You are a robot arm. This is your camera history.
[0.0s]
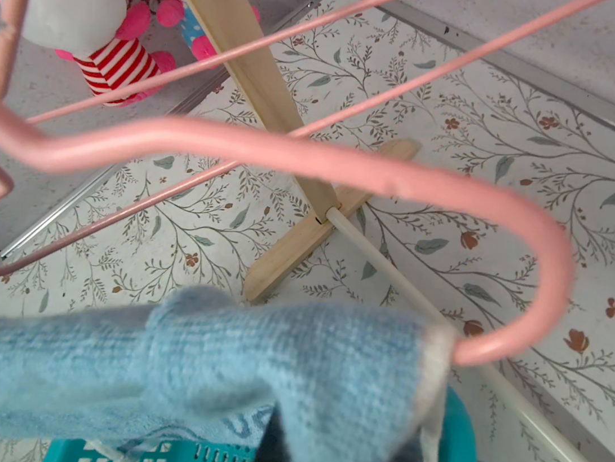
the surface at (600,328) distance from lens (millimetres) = 293
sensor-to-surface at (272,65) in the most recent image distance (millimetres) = 227
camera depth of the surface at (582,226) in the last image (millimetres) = 323
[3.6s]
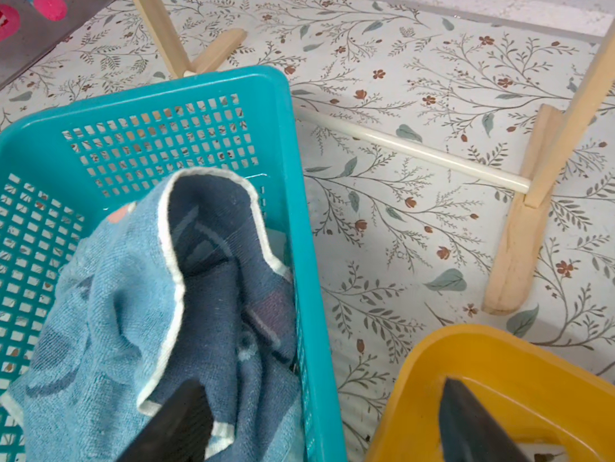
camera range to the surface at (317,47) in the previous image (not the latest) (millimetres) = 512
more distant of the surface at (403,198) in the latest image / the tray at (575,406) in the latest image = surface at (403,198) in the latest image
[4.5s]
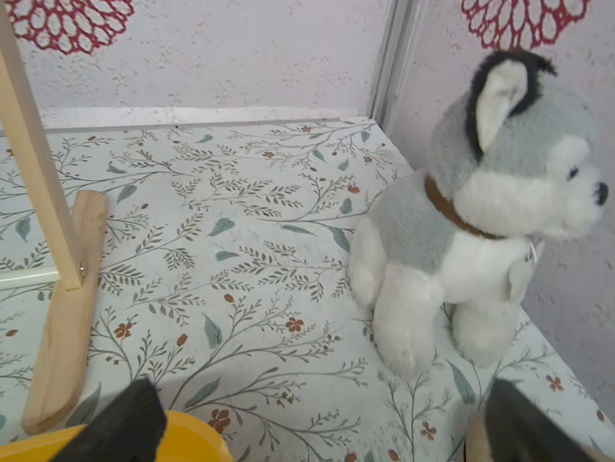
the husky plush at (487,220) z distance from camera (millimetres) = 242
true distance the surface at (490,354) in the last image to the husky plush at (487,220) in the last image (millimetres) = 134
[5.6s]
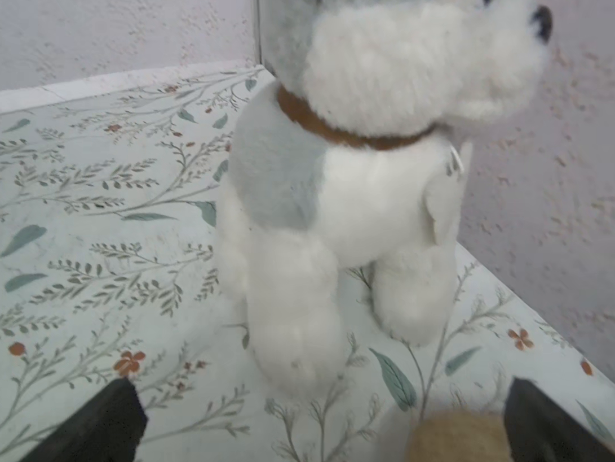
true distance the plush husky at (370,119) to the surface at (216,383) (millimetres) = 156
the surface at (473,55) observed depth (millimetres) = 121
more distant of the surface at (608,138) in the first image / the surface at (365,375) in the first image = surface at (608,138) in the first image
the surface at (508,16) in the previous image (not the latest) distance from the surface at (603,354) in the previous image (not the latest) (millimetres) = 332
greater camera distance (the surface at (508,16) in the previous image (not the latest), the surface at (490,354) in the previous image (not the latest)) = surface at (508,16) in the previous image (not the latest)
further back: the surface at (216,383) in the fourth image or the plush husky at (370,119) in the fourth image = surface at (216,383) in the fourth image
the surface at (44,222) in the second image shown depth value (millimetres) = 347
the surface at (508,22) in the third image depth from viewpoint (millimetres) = 389
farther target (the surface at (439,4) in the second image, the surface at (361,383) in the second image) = surface at (439,4) in the second image
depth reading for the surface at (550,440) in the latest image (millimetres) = 81
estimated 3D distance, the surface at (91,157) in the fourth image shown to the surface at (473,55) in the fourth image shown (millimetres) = 341
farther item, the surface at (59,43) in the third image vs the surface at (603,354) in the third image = surface at (59,43) in the third image
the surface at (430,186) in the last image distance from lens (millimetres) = 168
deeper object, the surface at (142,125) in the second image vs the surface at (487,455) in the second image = surface at (142,125) in the second image
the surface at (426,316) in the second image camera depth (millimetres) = 315
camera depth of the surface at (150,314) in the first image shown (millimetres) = 106
